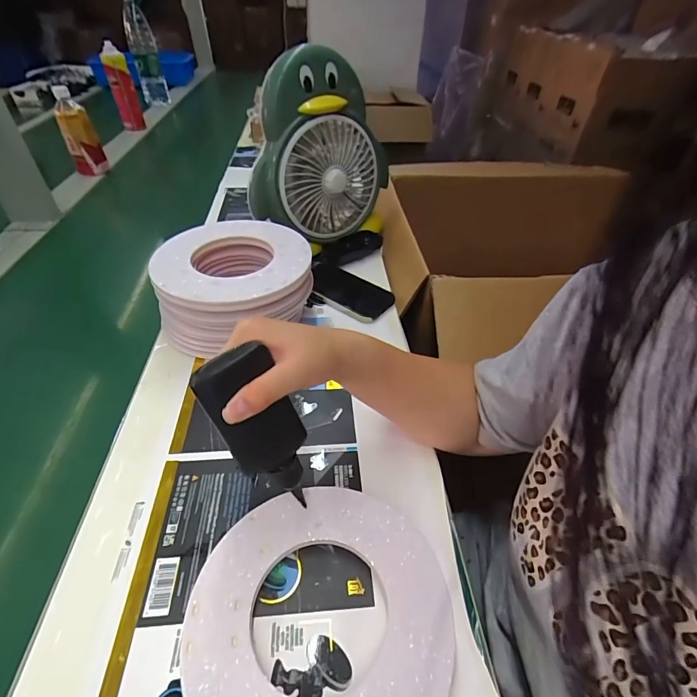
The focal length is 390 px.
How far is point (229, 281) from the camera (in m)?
0.47
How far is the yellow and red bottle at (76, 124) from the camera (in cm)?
96.2
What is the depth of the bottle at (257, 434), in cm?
28.6
